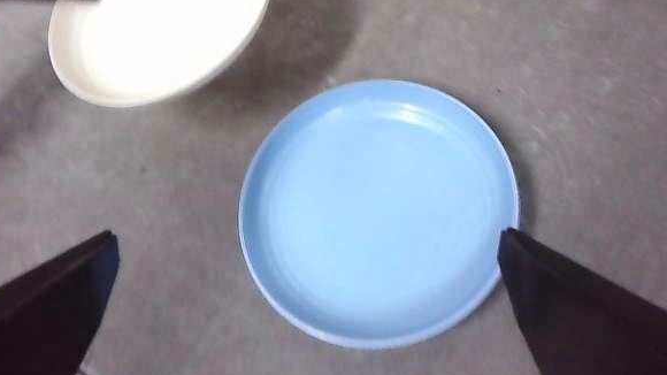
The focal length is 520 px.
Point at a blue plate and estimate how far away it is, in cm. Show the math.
Location: (380, 198)
Opposite edges: (333, 342), (420, 85)
Apparent size = √((420 − 333)² + (342 − 85)²) = 271 px
True size ≈ 19.9 cm
Depth = focal length × true size ÷ apparent size = 520 × 19.9 ÷ 271 = 38.2 cm
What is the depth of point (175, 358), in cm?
37.8
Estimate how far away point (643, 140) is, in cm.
36.4
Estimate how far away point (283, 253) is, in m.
0.388
